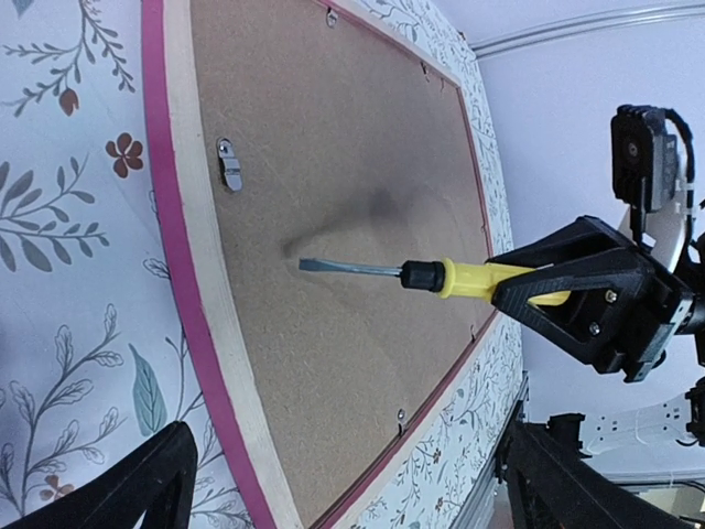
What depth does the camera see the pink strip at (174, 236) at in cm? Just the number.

12.8

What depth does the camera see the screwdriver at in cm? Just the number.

17.0

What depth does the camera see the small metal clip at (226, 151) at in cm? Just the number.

14.7

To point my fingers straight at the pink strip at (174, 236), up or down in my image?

up

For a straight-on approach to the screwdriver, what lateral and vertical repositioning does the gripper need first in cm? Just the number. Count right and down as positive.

(4.6, -0.6)

